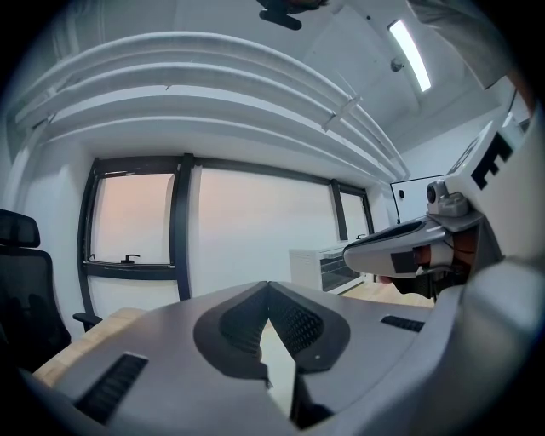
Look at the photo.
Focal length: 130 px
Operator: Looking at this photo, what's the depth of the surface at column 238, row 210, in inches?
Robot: Approx. 41.1 inches
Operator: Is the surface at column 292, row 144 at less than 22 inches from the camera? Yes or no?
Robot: No
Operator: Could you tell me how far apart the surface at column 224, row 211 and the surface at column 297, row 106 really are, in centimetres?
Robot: Approx. 97.9 centimetres
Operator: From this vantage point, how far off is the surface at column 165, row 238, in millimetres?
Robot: Approx. 764 millimetres
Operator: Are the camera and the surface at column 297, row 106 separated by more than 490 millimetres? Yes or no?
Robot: Yes
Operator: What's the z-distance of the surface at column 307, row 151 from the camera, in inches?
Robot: Approx. 42.6 inches
